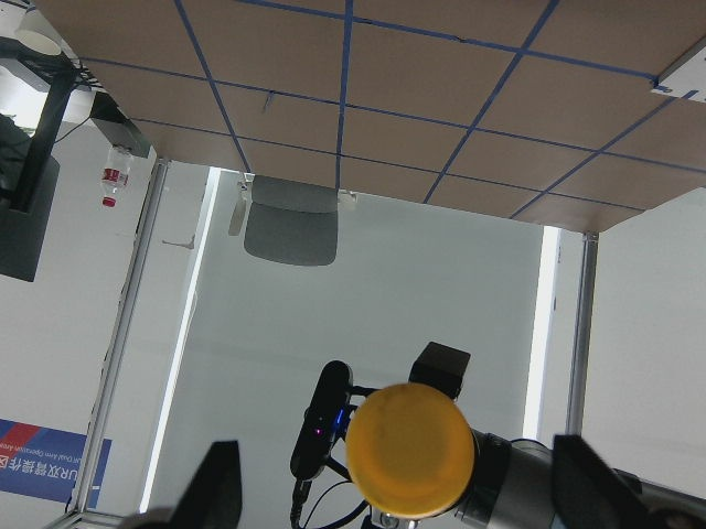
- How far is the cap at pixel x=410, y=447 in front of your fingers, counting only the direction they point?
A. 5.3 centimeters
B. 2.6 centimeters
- A
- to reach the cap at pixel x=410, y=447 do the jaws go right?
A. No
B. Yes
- B
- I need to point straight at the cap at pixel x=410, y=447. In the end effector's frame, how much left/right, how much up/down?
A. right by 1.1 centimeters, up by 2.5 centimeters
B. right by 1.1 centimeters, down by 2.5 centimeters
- B
